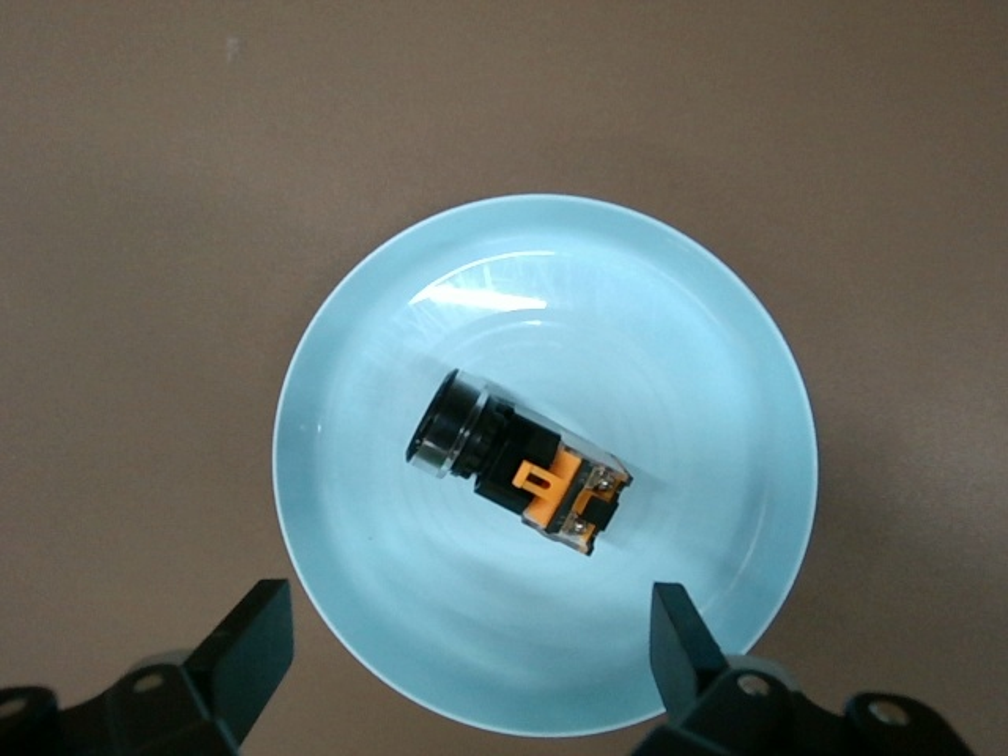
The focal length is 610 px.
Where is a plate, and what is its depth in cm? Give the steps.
Location: (575, 303)
Edge pixels: (325, 618), (761, 307)
Size in pixels = sqrt((761 - 325)^2 + (618 - 307)^2) = 536 px
True size ≈ 18.4 cm
Distance from the camera = focal length * true size / size in pixels = 610 * 18.4 / 536 = 20.9 cm
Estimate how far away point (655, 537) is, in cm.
21.7
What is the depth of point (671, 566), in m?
0.216
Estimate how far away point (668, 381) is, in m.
0.214
